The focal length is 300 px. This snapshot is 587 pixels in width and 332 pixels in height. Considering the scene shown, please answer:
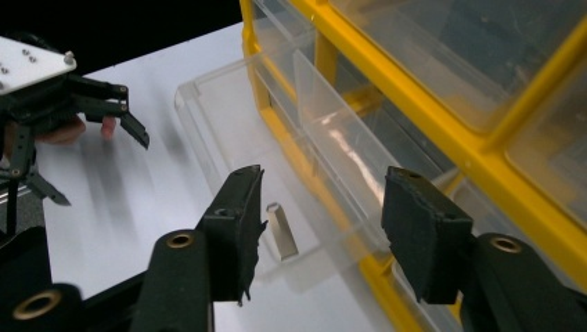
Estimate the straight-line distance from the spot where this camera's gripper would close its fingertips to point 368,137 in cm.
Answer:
5.1

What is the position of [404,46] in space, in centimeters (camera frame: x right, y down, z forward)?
(4.9, -5.2, 13.1)

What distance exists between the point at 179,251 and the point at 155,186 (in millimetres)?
334

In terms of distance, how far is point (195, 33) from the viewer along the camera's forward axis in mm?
646

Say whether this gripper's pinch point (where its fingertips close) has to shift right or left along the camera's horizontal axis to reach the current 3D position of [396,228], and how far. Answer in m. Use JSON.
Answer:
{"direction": "right", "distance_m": 0.023}

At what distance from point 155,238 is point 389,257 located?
0.244 meters

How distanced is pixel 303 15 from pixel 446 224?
172mm

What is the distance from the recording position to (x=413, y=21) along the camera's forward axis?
123 millimetres

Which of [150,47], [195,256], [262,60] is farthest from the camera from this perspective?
[150,47]

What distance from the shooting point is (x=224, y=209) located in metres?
0.074

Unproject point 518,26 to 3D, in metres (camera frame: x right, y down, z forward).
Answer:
(0.068, -0.042, 0.090)

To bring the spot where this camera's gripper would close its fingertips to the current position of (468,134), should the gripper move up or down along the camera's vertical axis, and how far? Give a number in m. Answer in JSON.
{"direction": "up", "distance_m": 0.019}

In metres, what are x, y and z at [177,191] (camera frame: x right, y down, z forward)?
(-0.138, 0.031, 0.360)

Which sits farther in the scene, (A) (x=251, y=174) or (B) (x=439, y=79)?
(B) (x=439, y=79)

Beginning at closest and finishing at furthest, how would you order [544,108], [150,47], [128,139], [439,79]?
[544,108] → [439,79] → [128,139] → [150,47]

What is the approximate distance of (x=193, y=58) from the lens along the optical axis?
1.632 ft

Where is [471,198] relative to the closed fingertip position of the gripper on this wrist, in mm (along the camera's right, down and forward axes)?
(65, 7, 12)

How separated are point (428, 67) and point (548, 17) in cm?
4.5

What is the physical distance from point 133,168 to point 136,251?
0.112 m

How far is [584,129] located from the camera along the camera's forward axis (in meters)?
0.085

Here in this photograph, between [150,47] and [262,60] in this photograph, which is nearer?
[262,60]

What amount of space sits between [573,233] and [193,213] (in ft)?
1.055

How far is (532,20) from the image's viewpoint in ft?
0.282

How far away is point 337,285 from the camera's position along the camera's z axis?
29.3 cm

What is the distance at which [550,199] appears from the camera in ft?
0.331

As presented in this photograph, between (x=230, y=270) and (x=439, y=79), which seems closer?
(x=230, y=270)

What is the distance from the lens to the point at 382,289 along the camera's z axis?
0.875 ft
